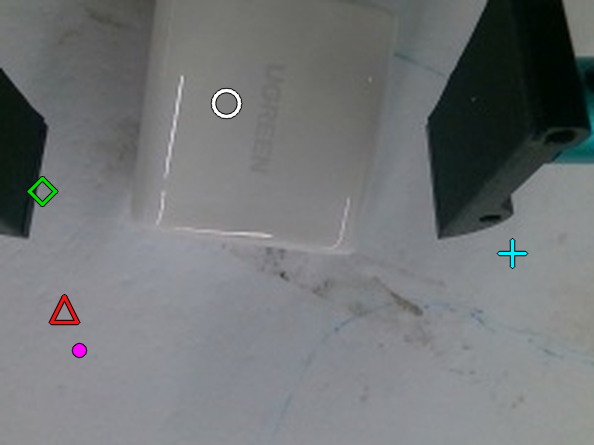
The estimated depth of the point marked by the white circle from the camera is 102 millimeters.
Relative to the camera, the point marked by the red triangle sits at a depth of 129 millimeters.
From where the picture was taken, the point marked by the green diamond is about 123 millimeters away.
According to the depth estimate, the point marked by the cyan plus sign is 143 millimeters from the camera.
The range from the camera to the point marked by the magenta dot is 131 millimeters.
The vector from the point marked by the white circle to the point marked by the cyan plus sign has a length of 88 millimeters.
